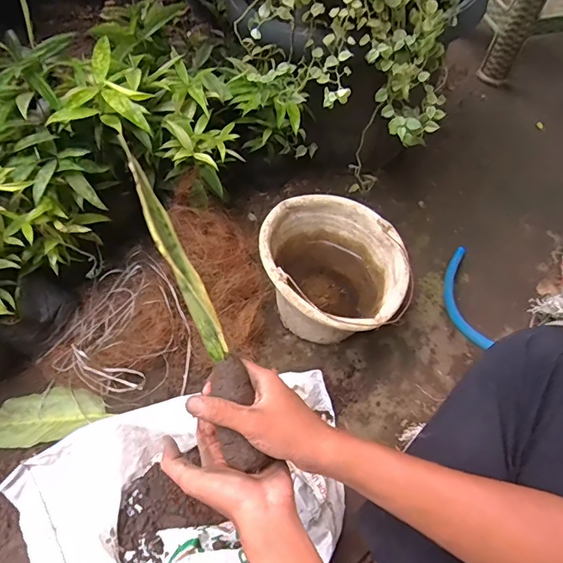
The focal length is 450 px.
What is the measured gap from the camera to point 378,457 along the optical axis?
389mm

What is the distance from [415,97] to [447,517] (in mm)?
605

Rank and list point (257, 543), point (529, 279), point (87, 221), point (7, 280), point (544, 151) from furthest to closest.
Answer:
point (544, 151)
point (529, 279)
point (87, 221)
point (7, 280)
point (257, 543)

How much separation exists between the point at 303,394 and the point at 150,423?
234 mm

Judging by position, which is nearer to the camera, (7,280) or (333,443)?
(333,443)

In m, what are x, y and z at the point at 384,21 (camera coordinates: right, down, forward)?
(0.149, -0.376, 0.645)

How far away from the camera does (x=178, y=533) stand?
557mm

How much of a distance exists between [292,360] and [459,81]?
956 mm

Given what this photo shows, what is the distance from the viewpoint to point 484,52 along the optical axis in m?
1.204

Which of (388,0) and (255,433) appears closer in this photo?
(255,433)

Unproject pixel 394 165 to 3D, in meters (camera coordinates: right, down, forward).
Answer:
(0.283, -0.290, 1.124)

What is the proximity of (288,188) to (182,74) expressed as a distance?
1.101ft

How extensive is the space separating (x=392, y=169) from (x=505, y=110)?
0.352m

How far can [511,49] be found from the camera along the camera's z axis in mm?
1163

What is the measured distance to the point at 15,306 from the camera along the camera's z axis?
694mm

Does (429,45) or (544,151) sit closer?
(429,45)

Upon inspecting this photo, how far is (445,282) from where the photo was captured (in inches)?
33.40

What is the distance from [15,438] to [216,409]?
0.454 m

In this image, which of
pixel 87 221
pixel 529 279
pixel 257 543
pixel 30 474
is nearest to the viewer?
pixel 257 543

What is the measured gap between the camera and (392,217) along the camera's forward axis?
98.2cm

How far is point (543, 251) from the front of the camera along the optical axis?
0.922m

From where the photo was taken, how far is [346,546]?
0.621 m

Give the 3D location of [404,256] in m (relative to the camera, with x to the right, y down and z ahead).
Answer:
(0.190, -0.039, 0.695)
